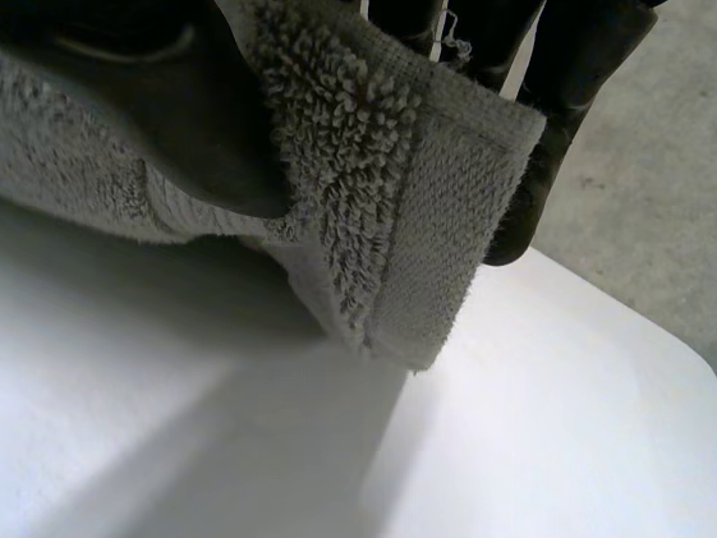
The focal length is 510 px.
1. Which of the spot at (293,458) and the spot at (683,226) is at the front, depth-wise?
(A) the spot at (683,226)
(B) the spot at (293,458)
B
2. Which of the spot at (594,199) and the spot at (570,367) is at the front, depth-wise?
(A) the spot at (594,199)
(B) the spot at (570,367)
B
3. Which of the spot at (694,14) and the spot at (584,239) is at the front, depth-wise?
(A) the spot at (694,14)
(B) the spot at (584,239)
A
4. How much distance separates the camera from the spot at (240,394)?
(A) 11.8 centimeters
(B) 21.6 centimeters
B
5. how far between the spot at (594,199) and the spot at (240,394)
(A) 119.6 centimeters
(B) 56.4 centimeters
B
